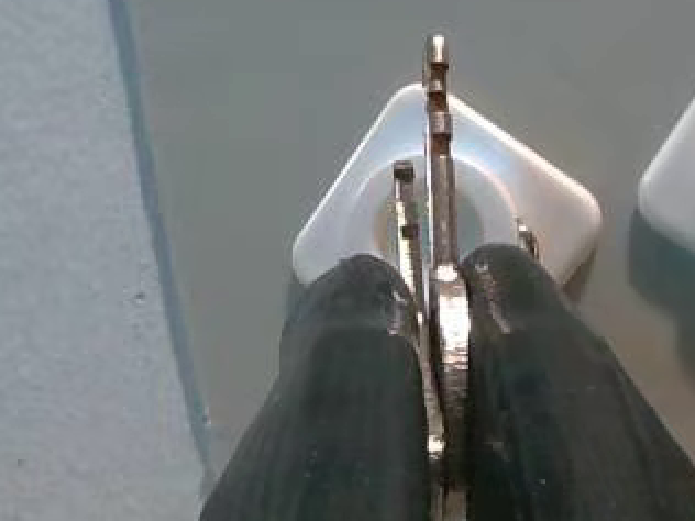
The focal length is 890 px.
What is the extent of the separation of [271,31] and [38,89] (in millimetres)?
54

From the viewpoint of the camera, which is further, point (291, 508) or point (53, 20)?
point (53, 20)

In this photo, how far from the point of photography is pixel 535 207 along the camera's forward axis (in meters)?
0.129

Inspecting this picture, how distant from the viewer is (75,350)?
17.3cm

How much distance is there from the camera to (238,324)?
15.7cm

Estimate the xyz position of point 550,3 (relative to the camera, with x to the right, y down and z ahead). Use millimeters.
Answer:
(31, -39, 133)

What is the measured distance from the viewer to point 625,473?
0.064 meters

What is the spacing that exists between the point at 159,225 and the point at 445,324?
3.57 inches

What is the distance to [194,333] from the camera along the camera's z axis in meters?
0.161

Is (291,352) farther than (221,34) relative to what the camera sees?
No

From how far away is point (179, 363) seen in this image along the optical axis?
0.163m

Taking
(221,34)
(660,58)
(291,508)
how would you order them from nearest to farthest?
(291,508), (660,58), (221,34)

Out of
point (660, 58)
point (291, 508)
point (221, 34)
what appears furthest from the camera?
point (221, 34)

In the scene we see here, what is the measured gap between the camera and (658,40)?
127 mm

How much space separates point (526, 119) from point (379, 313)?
0.064 m

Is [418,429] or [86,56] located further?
[86,56]

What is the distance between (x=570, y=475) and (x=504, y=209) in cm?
6.8

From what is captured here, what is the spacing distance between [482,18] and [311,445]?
9.0 cm

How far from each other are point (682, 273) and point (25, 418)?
4.97 inches

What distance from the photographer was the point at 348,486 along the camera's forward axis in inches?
2.48

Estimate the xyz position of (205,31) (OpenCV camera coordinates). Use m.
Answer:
(-0.025, -0.041, 0.158)

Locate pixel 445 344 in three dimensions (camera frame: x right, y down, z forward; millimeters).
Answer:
(9, 8, 85)

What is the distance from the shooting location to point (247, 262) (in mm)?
155
